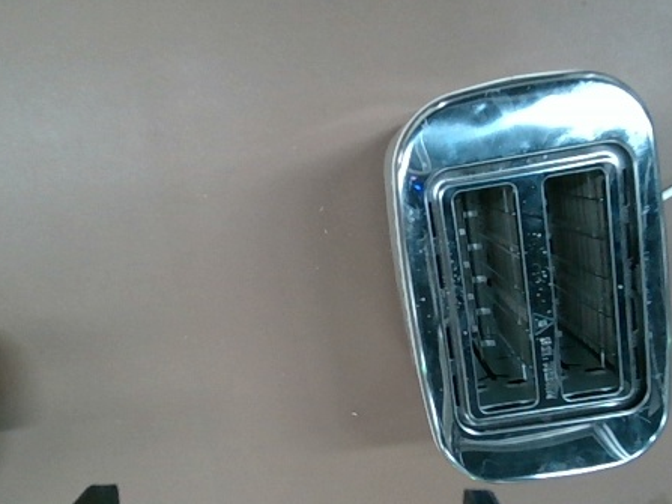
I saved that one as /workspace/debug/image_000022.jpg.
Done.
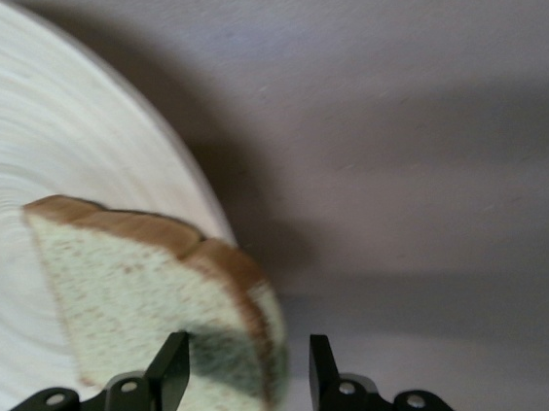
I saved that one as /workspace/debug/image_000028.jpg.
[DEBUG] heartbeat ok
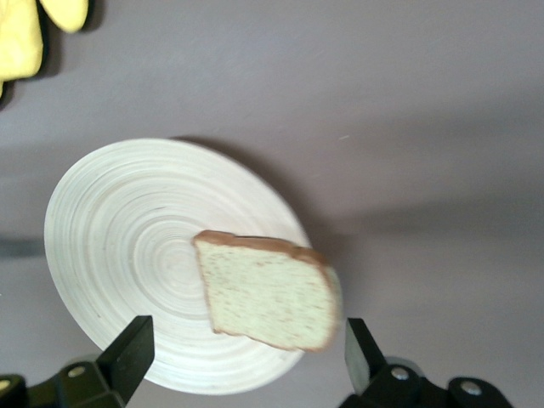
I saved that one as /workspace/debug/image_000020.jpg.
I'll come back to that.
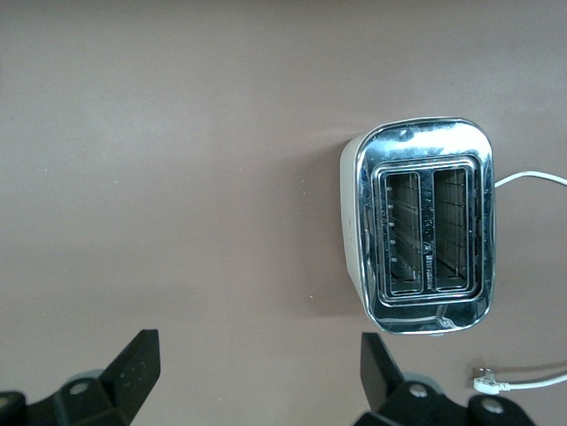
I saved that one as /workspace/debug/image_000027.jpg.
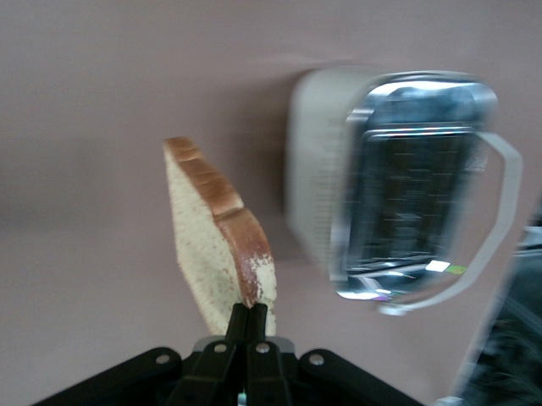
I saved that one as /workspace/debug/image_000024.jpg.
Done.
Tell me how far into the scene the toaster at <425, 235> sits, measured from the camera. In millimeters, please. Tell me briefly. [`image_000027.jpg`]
Looks like 388 mm.

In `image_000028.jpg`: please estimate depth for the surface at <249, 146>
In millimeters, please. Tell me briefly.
It's about 176 mm away.

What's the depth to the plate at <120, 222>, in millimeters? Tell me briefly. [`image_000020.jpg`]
Roughly 355 mm from the viewpoint.

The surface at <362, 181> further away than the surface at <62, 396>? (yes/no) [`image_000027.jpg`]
yes

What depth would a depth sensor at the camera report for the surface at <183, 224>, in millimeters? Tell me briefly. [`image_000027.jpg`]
Close to 577 mm.

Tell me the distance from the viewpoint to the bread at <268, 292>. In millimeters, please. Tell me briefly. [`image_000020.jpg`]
About 295 mm.

